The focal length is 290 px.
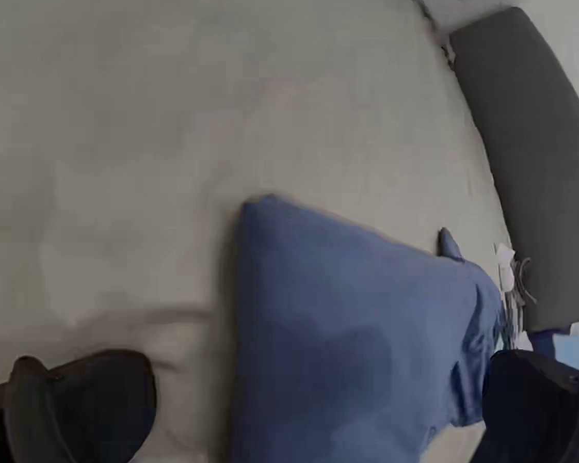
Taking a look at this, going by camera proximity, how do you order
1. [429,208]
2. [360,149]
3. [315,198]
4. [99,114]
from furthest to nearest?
1. [429,208]
2. [360,149]
3. [315,198]
4. [99,114]

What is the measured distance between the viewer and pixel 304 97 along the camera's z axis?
161 mm

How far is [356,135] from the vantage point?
0.198 metres

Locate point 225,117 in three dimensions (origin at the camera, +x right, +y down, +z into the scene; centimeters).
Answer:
(-2.8, -4.8, 11.7)

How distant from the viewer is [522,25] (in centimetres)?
86.0

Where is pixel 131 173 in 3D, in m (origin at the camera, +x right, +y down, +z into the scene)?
(-0.051, -0.018, 0.086)

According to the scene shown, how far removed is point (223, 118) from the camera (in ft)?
0.381

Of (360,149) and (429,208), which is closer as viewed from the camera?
(360,149)

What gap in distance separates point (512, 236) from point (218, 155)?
1.163 meters

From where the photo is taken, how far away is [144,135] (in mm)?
91

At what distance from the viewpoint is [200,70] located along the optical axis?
0.365 feet

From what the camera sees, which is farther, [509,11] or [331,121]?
[509,11]

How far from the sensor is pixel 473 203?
51.2cm

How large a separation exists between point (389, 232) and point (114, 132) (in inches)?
7.13

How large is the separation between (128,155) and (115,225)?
0.023m

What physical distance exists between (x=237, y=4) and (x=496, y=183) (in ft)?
3.912

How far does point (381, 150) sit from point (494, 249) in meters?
0.606

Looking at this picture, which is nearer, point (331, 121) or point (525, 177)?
point (331, 121)

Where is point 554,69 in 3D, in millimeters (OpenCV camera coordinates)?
(1120, -685, 764)

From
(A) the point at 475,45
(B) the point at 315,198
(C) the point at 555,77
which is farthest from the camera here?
(A) the point at 475,45

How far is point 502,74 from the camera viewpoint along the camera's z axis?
95.5 centimetres

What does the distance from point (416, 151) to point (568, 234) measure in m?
0.949

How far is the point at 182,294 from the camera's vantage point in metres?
0.091
